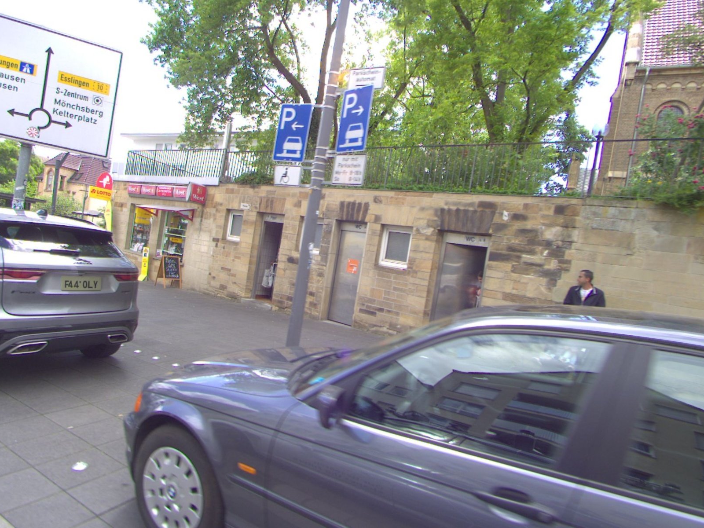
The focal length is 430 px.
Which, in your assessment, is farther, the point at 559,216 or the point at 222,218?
the point at 222,218

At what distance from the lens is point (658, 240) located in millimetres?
6797

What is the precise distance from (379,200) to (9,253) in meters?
7.09

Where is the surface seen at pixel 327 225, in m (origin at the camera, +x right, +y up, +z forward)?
(-0.59, 0.87, 10.41)

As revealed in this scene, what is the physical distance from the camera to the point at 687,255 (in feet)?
21.6

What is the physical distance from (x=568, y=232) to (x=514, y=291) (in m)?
1.28

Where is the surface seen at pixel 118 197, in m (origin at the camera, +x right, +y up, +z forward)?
(-9.00, 2.46, 16.32)

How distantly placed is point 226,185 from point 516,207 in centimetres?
825

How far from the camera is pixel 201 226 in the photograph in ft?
43.5

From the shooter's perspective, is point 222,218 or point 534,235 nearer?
point 534,235

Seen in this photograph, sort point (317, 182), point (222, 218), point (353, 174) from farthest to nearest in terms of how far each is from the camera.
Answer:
point (222, 218)
point (317, 182)
point (353, 174)

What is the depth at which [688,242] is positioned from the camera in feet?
21.7

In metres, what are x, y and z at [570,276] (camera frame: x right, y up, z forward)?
(3.60, -0.20, 7.40)

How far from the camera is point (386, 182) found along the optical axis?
33.2 ft

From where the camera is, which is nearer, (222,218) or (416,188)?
(416,188)

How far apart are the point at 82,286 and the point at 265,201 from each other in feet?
25.8

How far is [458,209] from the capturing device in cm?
859

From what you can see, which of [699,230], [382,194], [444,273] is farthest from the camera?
[382,194]

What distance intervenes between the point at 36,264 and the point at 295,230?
7451 mm

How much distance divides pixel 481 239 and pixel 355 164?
4833 millimetres

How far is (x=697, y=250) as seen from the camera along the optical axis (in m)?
6.55

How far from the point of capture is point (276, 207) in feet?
37.4

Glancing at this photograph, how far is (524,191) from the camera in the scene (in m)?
8.16
